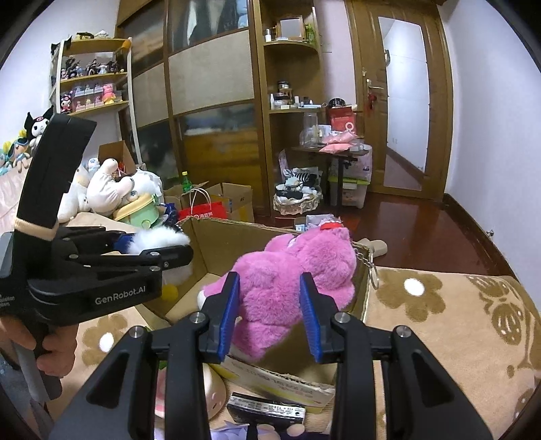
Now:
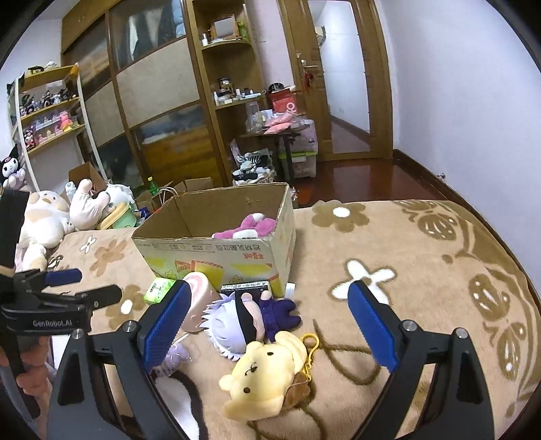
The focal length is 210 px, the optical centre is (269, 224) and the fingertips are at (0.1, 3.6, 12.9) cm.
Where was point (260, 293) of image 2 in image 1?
[288, 425]
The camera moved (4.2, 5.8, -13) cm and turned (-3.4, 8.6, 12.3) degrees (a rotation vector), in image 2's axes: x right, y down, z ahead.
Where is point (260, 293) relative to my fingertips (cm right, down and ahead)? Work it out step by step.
Match in image 1: (288, 425)
Lens distortion: too large to triangulate
Depth by eye: about 24.9 cm
Right of the camera: about -1.1 cm
Down from the camera: about 8.5 cm
From the fingertips = (right, down, depth) - fingertips = (-1.1, 8.5, 24.9) - (0.1, 3.6, 12.9) = (-1.2, 4.9, 12.0) cm
Between the fingers? no
